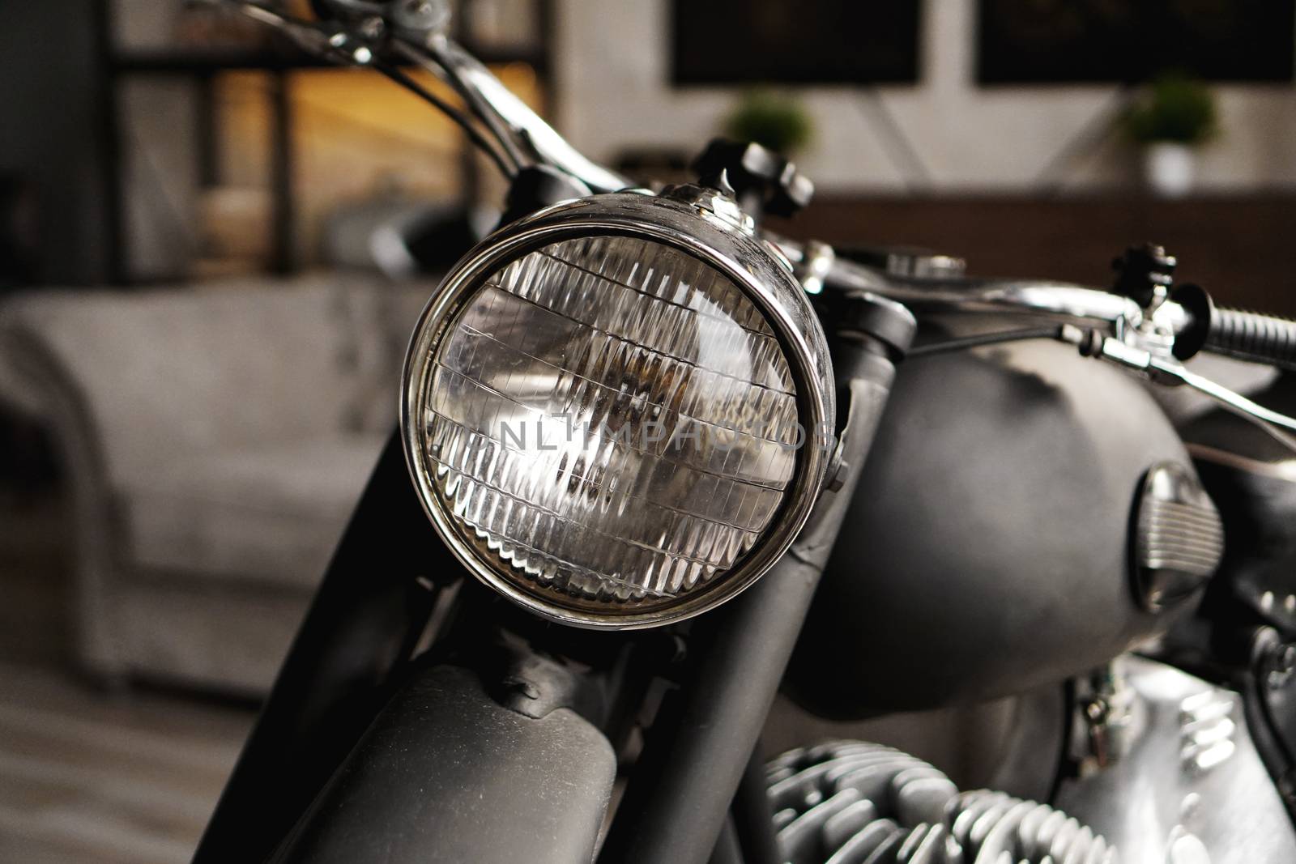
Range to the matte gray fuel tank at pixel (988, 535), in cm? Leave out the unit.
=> 91.5
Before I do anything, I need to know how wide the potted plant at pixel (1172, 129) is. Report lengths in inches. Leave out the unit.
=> 8.7
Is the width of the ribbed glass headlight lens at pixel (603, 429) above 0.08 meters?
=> yes
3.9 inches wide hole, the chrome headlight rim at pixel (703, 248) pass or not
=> no
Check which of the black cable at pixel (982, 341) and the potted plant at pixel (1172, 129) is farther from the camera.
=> potted plant
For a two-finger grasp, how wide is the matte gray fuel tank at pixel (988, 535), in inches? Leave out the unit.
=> 9.1
